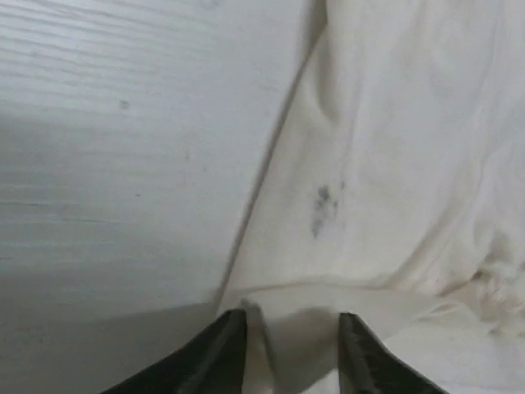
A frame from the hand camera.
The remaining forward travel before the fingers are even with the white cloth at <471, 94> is nine centimetres.
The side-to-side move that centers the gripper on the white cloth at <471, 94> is seven centimetres right.
